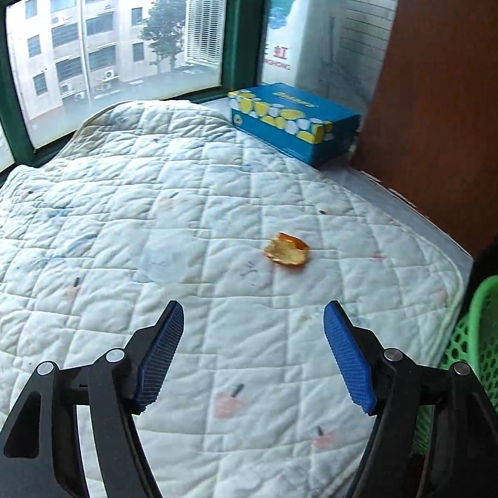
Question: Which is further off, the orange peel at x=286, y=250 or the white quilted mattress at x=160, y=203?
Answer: the white quilted mattress

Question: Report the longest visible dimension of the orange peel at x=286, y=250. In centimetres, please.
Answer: 4.8 cm

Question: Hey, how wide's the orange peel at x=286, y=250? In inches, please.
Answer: 1.3 in

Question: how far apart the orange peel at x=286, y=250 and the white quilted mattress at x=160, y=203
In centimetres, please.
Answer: 18.7 cm

